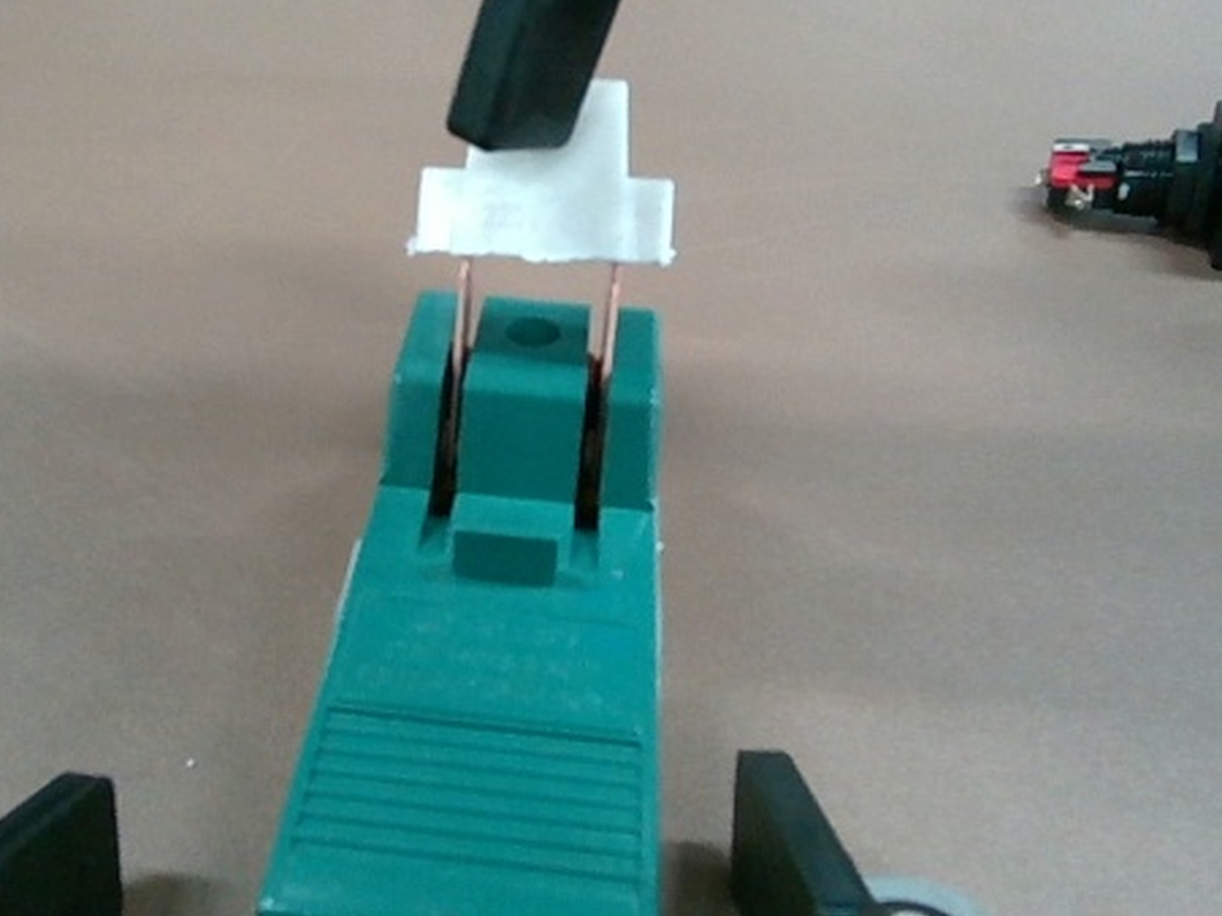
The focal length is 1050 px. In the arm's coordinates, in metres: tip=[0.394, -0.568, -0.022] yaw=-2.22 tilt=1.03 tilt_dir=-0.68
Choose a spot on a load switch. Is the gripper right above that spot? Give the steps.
Load switch: at (483, 681)
Where the gripper would land: (424, 815)
Error right in the image ≈ 0.008 m
Error up in the image ≈ -0.008 m (measured in the arm's xy plane; from this camera angle, the point appears above the landing spot)
Image right, in the arm's axes = (cos(yaw), sin(yaw)) = (cos(-2.22), sin(-2.22)) = (-0.605, -0.797)
Image up, in the arm's axes = (-sin(yaw), cos(yaw)) = (0.797, -0.605)
Move = error right × image right + error up × image up = 0.008 × (-0.605, -0.797) + (-0.008) × (0.797, -0.605) = (-0.011, -0.002) m
New position = tip + move = (0.394, -0.568) + (-0.011, -0.002) = (0.383, -0.570) m
Length of the move = √((-0.011)² + (-0.002)²) = 0.011 m
Lined up (within 0.02 m)? 0.011 < 0.02, so yes
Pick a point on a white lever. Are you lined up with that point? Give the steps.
White lever: at (545, 204)
Where the gripper would land: (424, 815)
Error right in the image ≈ 0.017 m
Error up in the image ≈ 0.055 m
Image right, in the arm's axes = (cos(yaw), sin(yaw)) = (cos(-2.22), sin(-2.22)) = (-0.605, -0.797)
Image up, in the arm's axes = (-sin(yaw), cos(yaw)) = (0.797, -0.605)
Move = error right × image right + error up × image up = 0.017 × (-0.605, -0.797) + 0.055 × (0.797, -0.605) = (0.034, -0.047) m
New position = tip + move = (0.394, -0.568) + (0.034, -0.047) = (0.428, -0.615) m
Length of the move = √(0.034² + (-0.047)²) = 0.058 m
Lined up (within 0.02 m)? 0.058 ≥ 0.02, so no
